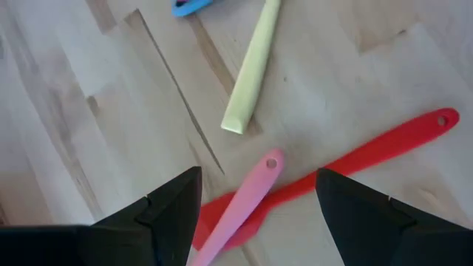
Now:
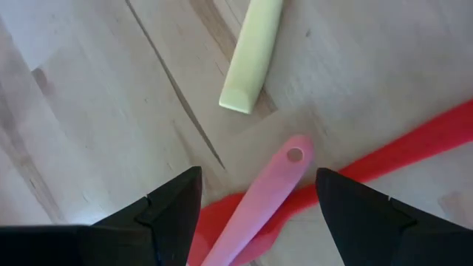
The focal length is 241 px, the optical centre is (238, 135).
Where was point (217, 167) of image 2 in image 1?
[218, 172]
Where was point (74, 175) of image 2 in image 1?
[110, 176]
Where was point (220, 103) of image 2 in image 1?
[222, 126]
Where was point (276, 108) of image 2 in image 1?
[262, 131]
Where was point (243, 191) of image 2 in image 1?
[234, 190]
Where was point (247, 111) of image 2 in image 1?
[241, 132]
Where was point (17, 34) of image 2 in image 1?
[79, 71]
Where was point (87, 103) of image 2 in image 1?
[125, 122]
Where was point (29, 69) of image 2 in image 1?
[85, 97]
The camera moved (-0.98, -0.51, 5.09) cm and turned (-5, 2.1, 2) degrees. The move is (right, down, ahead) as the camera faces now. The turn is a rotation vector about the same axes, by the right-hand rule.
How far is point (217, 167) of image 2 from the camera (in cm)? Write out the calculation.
In image 1: (218, 172)
Lens distortion: small
With the camera's turn undone = (218, 172) rotated by (5, -2.1, -2) degrees = (210, 152)
Parallax in y = 152 - 167 = -15 px
Pixels from centre = 152 - 135 = 17 px
Depth = (focal length * move down - pixels from centre * move ahead) / parallax = (241 * (-0.51) - 17 * 5.09) / (-15) = (-122.91 - 86.53) / (-15) = -209.44 / (-15) = 14.0 cm
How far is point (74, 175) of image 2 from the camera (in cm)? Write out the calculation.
In image 1: (110, 176)
Lens distortion: small
With the camera's turn undone = (110, 176) rotated by (5, -2.1, -2) degrees = (101, 160)
Parallax in x = 101 - 74 = 27 px
Pixels from centre = 101 - 238 = -137 px
Depth = (focal length * move right - pixels from centre * move ahead) / parallax = (241 * (-0.98) - (-137) * 5.09) / 27 = (-236.18 - (-697.33)) / 27 = 461.15 / 27 = 17.1 cm
